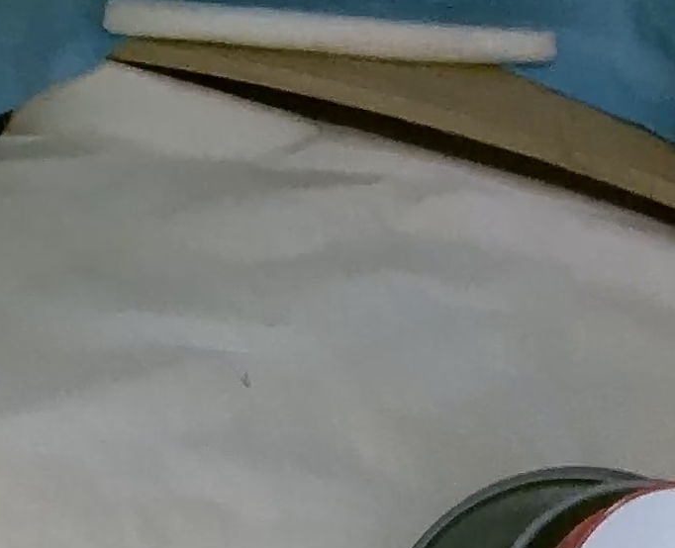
what depth is point (x=239, y=304) at
Use mm. Roughly is fine.

~322 mm

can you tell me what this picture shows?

a wrinkled white sheet fills most of the view, with a brown board and a pale rod on a blue surface behind it, and a dark rounded object with a red-rimmed white part in the bottom right corner.

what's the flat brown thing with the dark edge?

a board or piece of cardboard

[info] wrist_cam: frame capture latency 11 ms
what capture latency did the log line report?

the log reported a frame capture latency of 11 ms.

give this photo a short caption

white sheet, brown board and pale rod on blue

